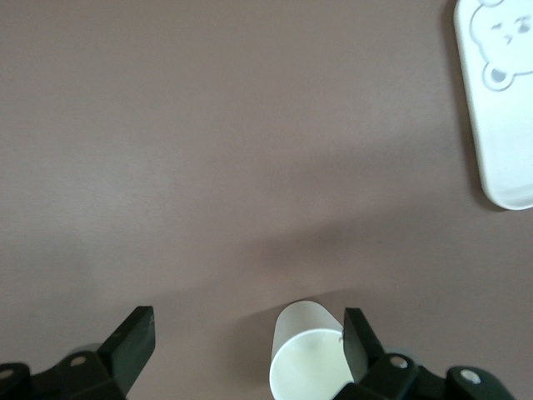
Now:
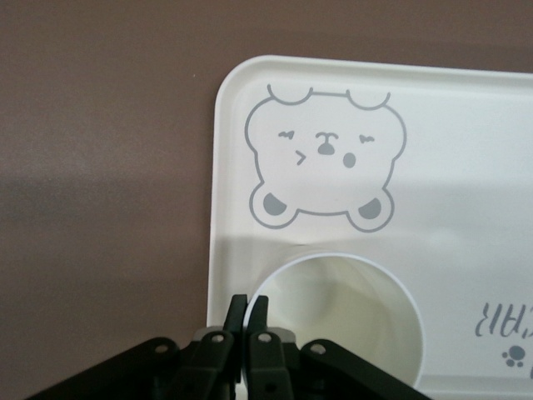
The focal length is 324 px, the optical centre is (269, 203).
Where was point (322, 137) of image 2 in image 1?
[519, 22]
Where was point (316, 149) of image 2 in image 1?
[517, 31]
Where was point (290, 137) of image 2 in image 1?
[498, 28]
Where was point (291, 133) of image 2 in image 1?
[499, 25]
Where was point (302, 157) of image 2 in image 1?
[509, 39]
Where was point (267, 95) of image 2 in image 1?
[478, 4]
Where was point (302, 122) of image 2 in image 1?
[504, 15]
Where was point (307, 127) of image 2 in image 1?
[508, 18]
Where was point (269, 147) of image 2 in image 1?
[487, 39]
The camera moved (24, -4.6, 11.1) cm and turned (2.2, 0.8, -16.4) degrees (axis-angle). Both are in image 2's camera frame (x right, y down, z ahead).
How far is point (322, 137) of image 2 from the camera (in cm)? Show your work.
In image 1: (519, 22)
Lens distortion: small
With the camera's turn undone = (519, 22) rotated by (-2.2, -0.8, 16.4) degrees = (546, 114)
Parallax in x = 546 - 322 = 224 px
Pixels from centre = 546 - 269 = 277 px
Depth = (focal length * move right - pixels from centre * move ahead) / parallax = (324 * 24 - 277 * 11.1) / 224 = (7776 - 3074.7) / 224 = 4701.3 / 224 = 21.0 cm
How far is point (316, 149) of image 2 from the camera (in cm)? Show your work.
In image 1: (517, 31)
Lens distortion: small
With the camera's turn undone = (517, 31) rotated by (-2.2, -0.8, 16.4) degrees = (542, 122)
Parallax in x = 542 - 316 = 226 px
Pixels from centre = 542 - 269 = 273 px
Depth = (focal length * move right - pixels from centre * move ahead) / parallax = (324 * 24 - 273 * 11.1) / 226 = (7776 - 3030.3) / 226 = 4745.7 / 226 = 21.0 cm
